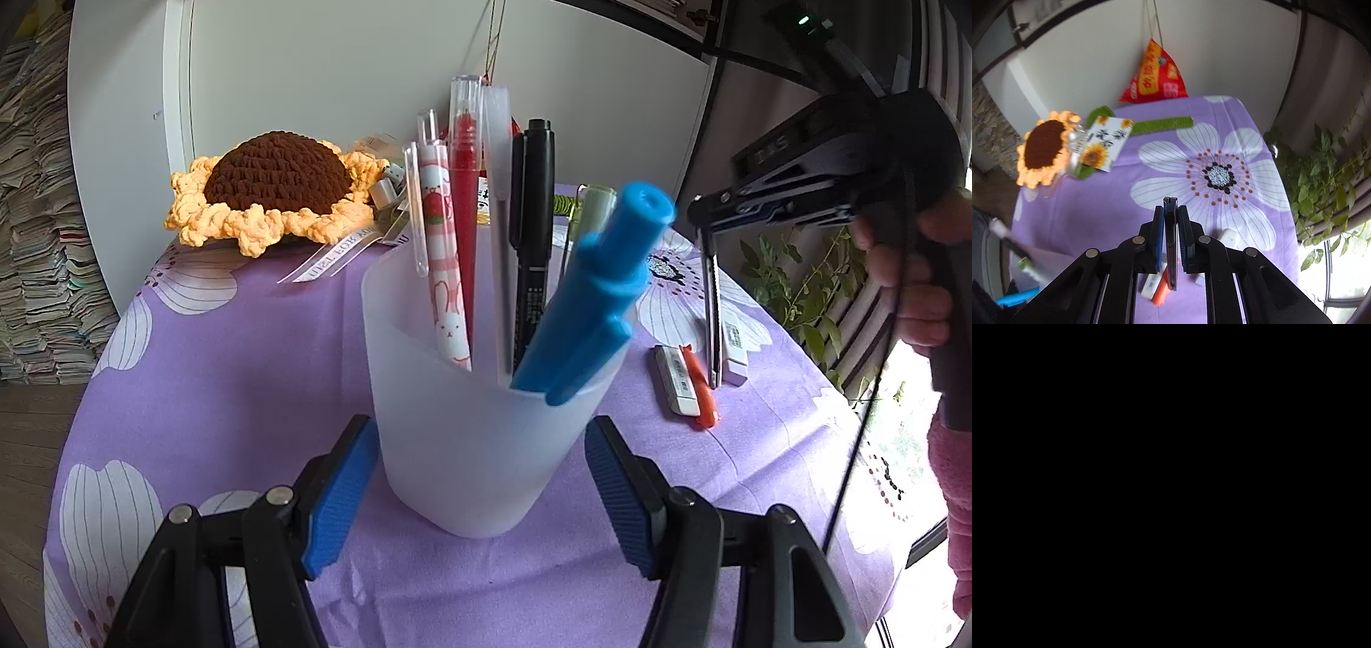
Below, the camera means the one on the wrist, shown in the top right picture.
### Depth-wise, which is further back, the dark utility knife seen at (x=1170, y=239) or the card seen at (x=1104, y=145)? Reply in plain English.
From the camera's viewpoint, the farther of the dark utility knife seen at (x=1170, y=239) and the card seen at (x=1104, y=145) is the card.

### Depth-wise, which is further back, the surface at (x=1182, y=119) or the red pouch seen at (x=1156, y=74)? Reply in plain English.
From the camera's viewpoint, the farther of the surface at (x=1182, y=119) and the red pouch seen at (x=1156, y=74) is the red pouch seen at (x=1156, y=74).

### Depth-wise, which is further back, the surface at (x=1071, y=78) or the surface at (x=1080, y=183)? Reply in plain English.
From the camera's viewpoint, the farther of the surface at (x=1071, y=78) and the surface at (x=1080, y=183) is the surface at (x=1071, y=78).

